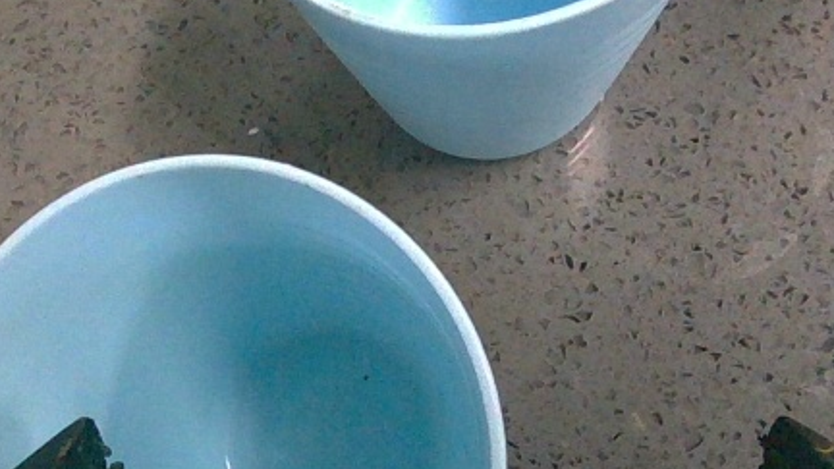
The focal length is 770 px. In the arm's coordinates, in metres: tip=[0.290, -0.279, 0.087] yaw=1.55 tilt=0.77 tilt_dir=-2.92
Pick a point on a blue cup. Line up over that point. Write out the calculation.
Blue cup: pixel (277, 363)
Spot straight below the gripper: (456, 436)
Error right in the image ≈ -0.040 m
Error up in the image ≈ 0.015 m
Image right, in the arm's axes = (cos(yaw), sin(yaw)) = (cos(1.55), sin(1.55)) = (0.021, 1.000)
Image up, in the arm's axes = (-sin(yaw), cos(yaw)) = (-1.000, 0.021)
Move = error right · image right + error up · image up = -0.040 · (0.021, 1.000) + 0.015 · (-1.000, 0.021) = (-0.016, -0.040) m
Target = tip + move = (0.290, -0.279) + (-0.016, -0.040) = (0.274, -0.319) m
Length of the move = √((-0.016)² + (-0.040)²) = 0.043 m
Lined up to begin with (within 0.02 m)? 0.043 ≥ 0.02, so no
